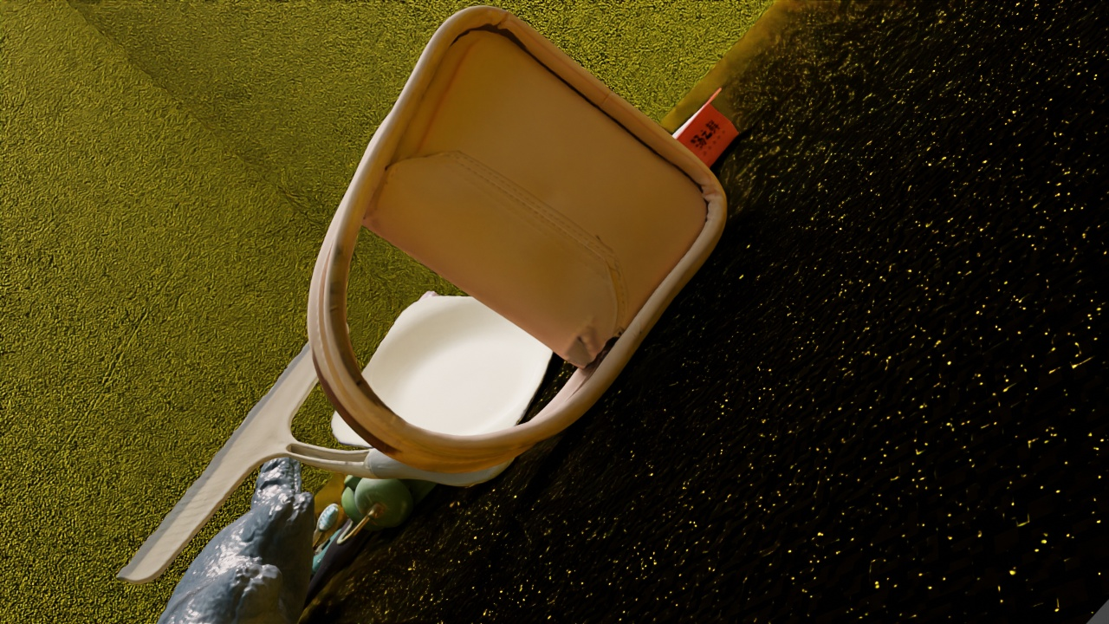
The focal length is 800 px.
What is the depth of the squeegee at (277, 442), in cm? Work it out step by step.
Edges: (122, 580), (508, 464)
True size ≈ 26.8 cm
Size in pixels = √((508 - 122)² + (580 - 464)²) = 403 px
Distance from the camera = focal length · true size / size in pixels = 800 · 26.8 / 403 = 53.2 cm
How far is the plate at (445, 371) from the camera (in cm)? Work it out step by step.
Edges: (388, 330), (523, 416)
True size ≈ 12.4 cm
Size in pixels = √((523 - 388)² + (416 - 330)²) = 160 px
Distance from the camera = focal length · true size / size in pixels = 800 · 12.4 / 160 = 62.0 cm
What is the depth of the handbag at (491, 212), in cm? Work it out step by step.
Edges: (609, 88), (353, 429)
True size ≈ 22.7 cm
Size in pixels = √((609 - 353)² + (429 - 88)²) = 426 px
Distance from the camera = focal length · true size / size in pixels = 800 · 22.7 / 426 = 42.6 cm
